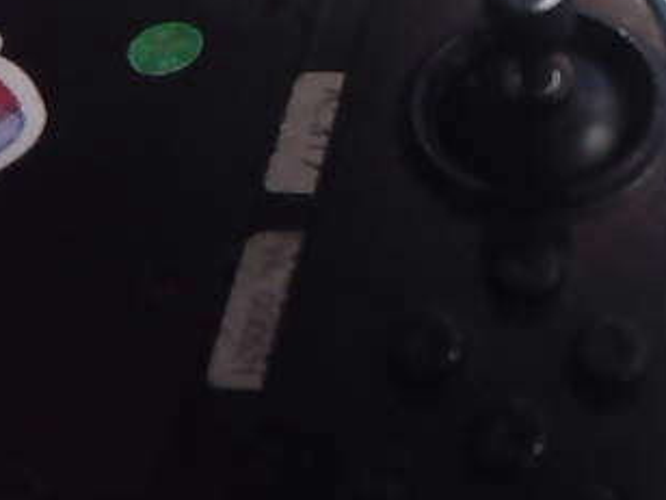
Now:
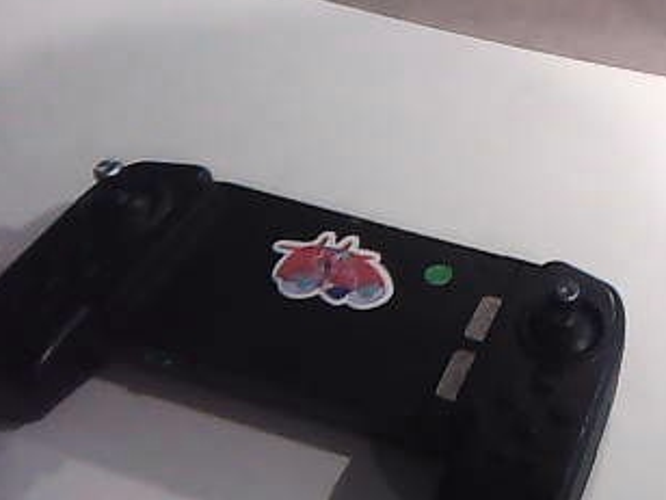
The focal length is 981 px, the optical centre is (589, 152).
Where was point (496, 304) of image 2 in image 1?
[332, 88]
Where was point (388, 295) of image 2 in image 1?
[31, 131]
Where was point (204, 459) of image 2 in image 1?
out of view
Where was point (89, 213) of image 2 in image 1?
out of view
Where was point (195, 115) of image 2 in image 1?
out of view
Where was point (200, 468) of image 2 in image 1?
out of view
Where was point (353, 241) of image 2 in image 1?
out of view
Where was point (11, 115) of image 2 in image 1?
out of view
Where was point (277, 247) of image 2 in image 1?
out of view
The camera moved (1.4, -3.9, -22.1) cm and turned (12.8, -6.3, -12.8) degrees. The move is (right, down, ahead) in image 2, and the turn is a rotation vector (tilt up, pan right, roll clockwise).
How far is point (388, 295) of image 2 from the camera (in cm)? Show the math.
Same point in image 1: (31, 131)
Lens distortion: small
Without the rotation = (31, 131) rotated by (-12.8, 6.3, 12.8) degrees = (156, 239)
Disparity in x = 156 - 388 = -232 px
Pixels from centre = 156 - 589 = -433 px
Depth = (focal length * move right - pixels from centre * move ahead) / disparity = (981 * 1.4 - (-433) * (-22.1)) / (-232) = (1373.4 - 9569.3) / (-232) = -8195.9 / (-232) = 35.3 cm
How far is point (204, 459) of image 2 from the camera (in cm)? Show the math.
Same point in image 1: out of view, so can't triangulate
Estimated depth ~ 33.7 cm
